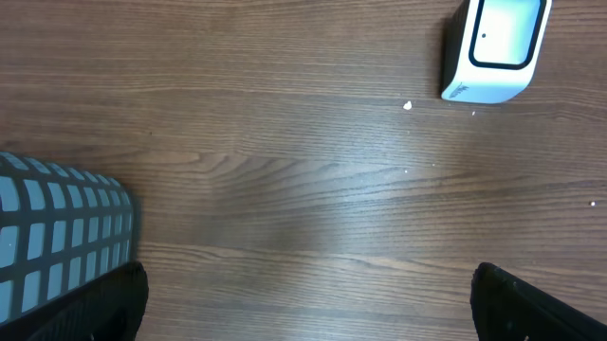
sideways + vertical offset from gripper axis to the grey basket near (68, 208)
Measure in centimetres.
19.9 left / 6.9 down

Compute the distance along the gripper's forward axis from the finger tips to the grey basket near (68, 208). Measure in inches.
5.7

